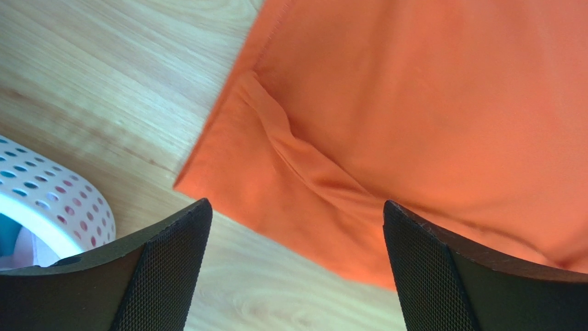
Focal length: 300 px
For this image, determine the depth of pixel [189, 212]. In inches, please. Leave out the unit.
4.8
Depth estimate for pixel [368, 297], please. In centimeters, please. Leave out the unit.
30.3
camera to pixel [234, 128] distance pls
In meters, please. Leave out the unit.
0.226
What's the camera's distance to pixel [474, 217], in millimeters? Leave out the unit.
290
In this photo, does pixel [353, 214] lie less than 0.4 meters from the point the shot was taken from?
Yes.
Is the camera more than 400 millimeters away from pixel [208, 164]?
No.
